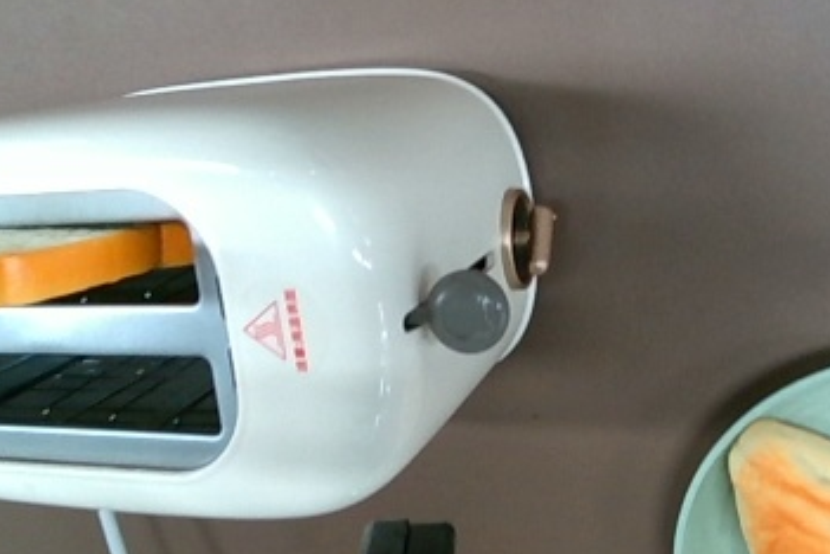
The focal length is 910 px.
1. If the image were mirrored left-to-right, which side would the grey toaster button seen at (467,311) be on relative to the cream-white toaster, left or right?
left
2. To line the grey toaster button seen at (467,311) up horizontally with the cream-white toaster in the image, which way should it not slide, right or left?
right
